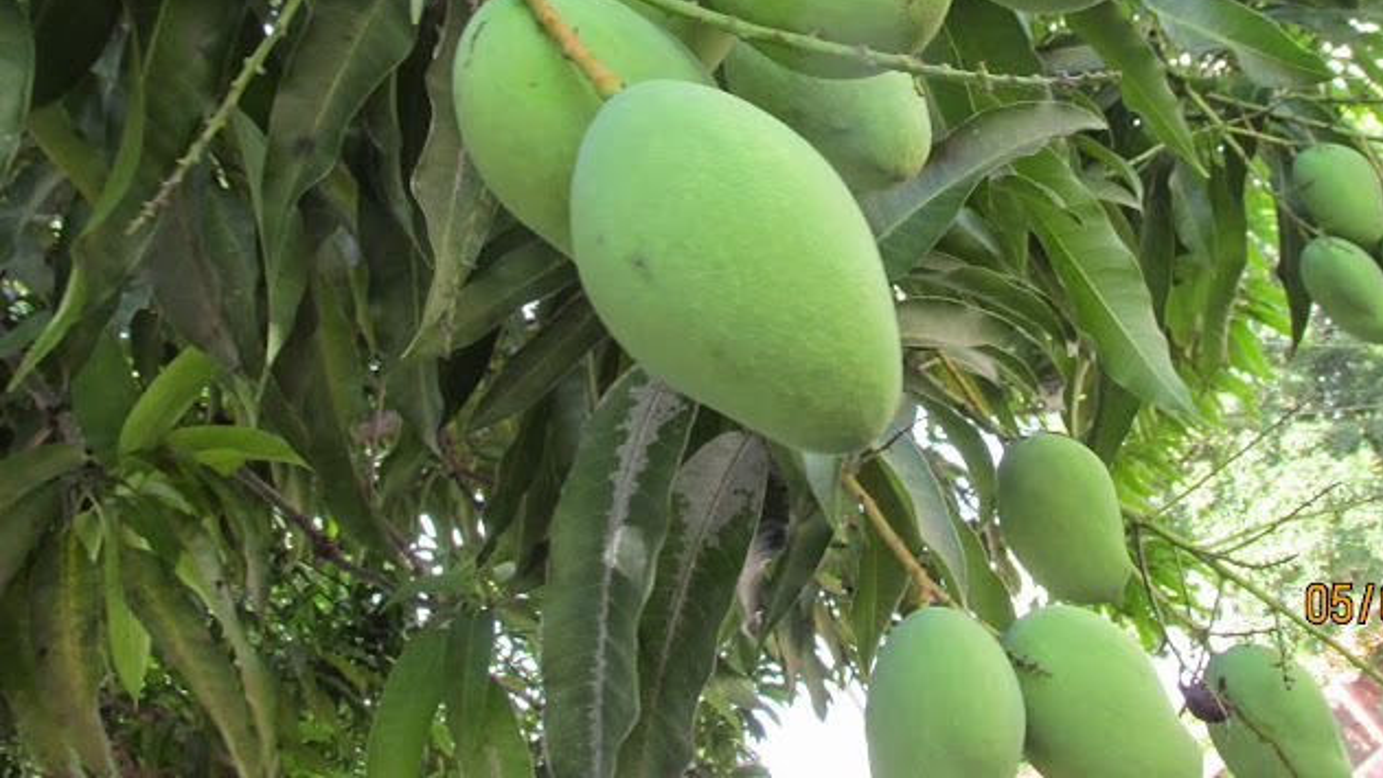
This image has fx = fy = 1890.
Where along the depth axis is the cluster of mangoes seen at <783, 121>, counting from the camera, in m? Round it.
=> roughly 0.58 m
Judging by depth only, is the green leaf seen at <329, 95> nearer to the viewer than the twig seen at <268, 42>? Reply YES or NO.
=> NO
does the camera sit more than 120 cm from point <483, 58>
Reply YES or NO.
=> NO
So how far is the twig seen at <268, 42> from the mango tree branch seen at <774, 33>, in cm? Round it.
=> roughly 16 cm
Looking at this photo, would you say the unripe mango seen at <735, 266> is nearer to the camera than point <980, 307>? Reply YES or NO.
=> YES
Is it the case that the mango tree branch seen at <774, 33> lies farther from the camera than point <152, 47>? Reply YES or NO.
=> NO
